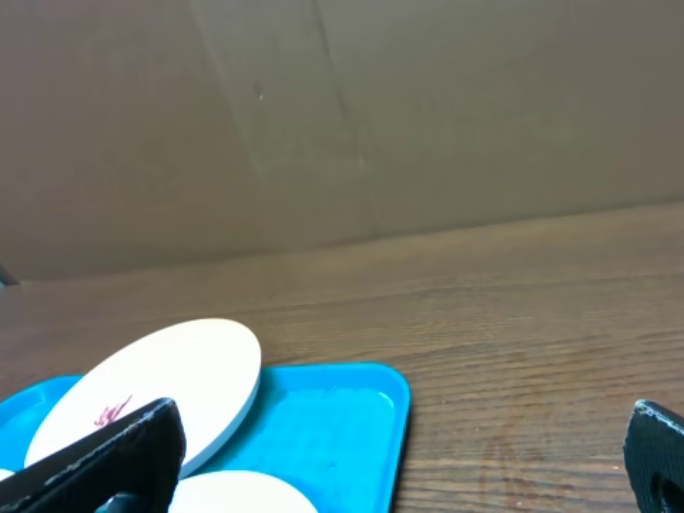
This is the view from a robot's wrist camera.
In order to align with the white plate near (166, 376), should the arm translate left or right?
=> Looks like left.
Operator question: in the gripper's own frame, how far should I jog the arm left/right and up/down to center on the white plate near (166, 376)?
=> Move 9 in left and 8 in down.
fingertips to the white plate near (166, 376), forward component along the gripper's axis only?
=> Around 11 in to go.
